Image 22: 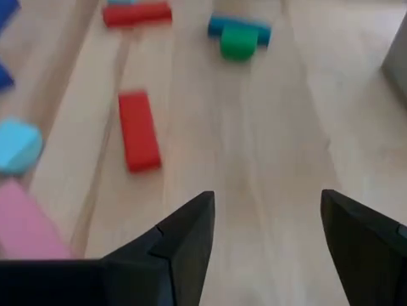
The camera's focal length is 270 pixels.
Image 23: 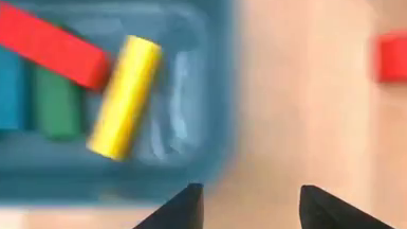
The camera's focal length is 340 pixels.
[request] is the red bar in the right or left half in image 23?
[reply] left
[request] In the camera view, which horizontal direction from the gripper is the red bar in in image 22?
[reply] left
